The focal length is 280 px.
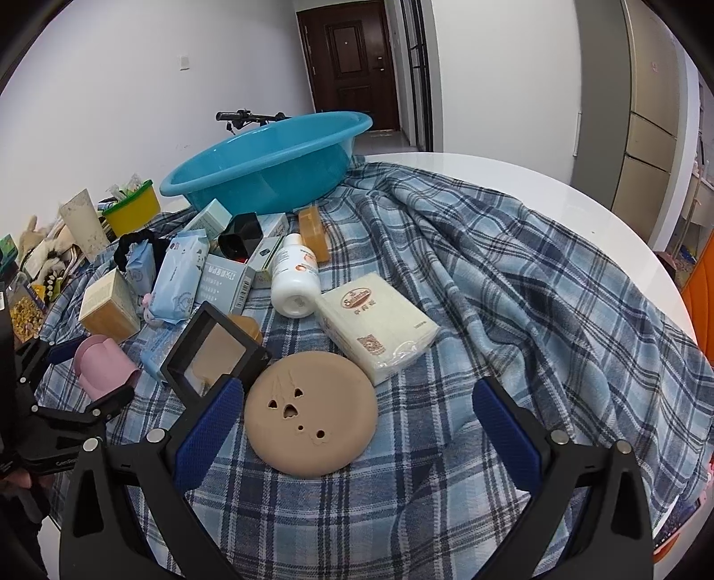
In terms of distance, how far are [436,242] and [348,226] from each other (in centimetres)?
10.1

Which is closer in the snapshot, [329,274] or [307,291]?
[307,291]

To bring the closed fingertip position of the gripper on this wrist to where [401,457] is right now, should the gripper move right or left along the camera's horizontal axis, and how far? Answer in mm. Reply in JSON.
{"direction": "right", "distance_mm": 24}

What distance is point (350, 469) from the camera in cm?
13.0

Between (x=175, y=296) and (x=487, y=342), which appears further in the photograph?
(x=175, y=296)

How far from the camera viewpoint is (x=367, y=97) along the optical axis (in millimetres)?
3153

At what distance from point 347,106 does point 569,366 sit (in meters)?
4.237

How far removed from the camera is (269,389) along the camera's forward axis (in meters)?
0.155

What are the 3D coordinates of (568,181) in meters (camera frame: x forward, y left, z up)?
(1.314, -1.450, 0.791)

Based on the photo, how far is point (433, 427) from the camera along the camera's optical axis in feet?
0.468

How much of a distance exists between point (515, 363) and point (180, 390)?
221mm

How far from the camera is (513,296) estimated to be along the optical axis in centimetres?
17.7

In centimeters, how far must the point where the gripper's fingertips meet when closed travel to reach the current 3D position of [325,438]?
4.2

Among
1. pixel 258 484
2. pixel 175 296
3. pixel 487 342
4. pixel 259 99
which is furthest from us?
pixel 259 99

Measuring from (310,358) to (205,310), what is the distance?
87 mm

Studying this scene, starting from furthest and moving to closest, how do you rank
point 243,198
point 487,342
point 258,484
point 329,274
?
point 243,198, point 329,274, point 487,342, point 258,484

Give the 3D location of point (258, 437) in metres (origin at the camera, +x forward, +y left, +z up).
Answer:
(0.135, 0.055, -0.079)

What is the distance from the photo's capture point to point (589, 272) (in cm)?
19.5

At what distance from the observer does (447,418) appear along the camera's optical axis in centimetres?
14.4

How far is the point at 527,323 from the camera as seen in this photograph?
15.3 centimetres

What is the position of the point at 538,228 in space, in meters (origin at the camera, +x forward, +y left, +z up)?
(0.236, -0.193, 0.074)

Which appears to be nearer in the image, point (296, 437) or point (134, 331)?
point (296, 437)

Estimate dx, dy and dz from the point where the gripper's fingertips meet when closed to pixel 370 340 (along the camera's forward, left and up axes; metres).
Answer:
(0.038, -0.008, 0.011)

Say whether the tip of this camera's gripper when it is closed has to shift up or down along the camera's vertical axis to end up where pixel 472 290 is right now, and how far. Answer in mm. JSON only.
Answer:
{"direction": "up", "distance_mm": 42}

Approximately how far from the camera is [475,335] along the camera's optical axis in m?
0.165

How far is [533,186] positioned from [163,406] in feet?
1.807

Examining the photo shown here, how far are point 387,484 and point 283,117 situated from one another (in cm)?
132.8
